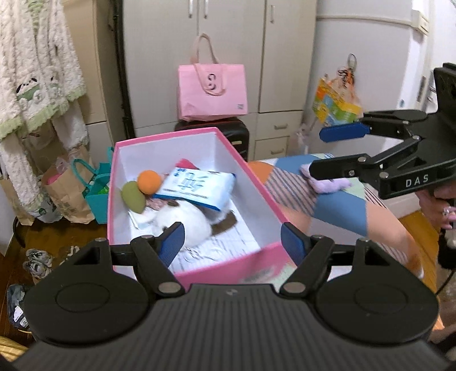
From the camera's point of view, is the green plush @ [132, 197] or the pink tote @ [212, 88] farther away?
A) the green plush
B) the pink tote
B
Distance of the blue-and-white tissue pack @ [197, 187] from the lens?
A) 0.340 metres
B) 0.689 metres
A
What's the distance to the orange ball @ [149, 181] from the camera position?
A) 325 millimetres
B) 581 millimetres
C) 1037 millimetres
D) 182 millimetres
A
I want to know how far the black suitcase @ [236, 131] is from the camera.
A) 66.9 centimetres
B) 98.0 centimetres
B
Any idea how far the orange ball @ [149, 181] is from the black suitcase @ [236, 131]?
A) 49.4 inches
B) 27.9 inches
B
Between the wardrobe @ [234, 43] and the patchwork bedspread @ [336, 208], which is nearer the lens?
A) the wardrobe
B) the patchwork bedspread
B
